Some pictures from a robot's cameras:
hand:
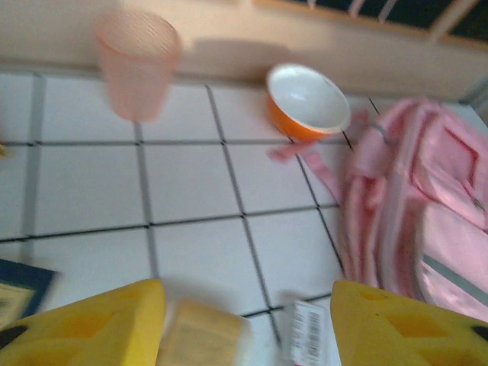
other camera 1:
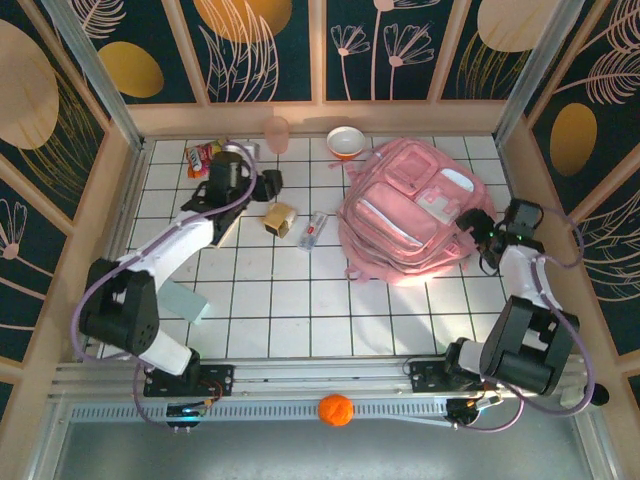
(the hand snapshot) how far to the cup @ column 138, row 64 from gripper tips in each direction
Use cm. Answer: left 10.0 centimeters, then up 4.8 centimeters, then forward 23.2 centimeters
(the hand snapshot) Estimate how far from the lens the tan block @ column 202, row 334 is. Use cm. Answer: 21.5 centimeters
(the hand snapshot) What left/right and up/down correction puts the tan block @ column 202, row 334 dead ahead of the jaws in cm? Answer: left 3.1 centimeters, then down 12.0 centimeters
